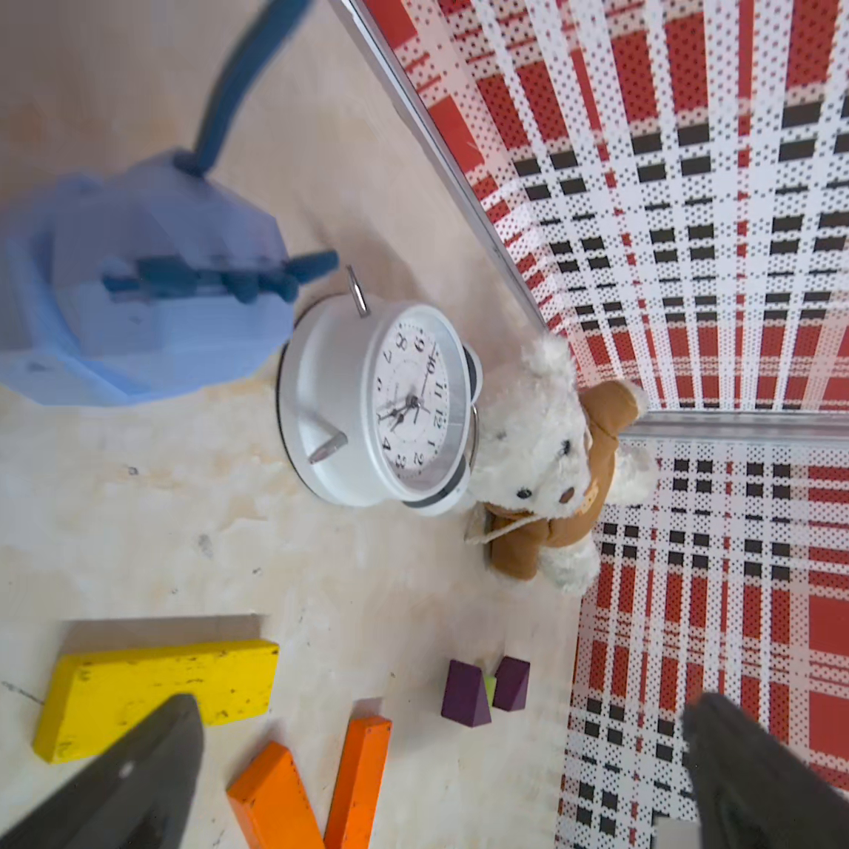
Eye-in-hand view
Suppose the orange bar at (269, 803) gets flicked horizontally so it crosses the whole picture before leaving. Does it go left or right?
Answer:
right
Approaching the orange bar at (269, 803) to sweep it over to the yellow wooden block at (106, 689): come at it from the left or right, in camera terms?
Answer:
right
Sweeping your eyes left to right across the picture, which one do you see second, the clock at (378, 371) or the yellow wooden block at (106, 689)?
Answer:
the clock
